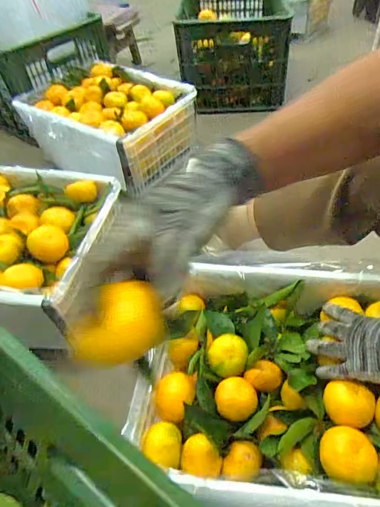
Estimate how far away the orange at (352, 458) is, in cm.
43.3
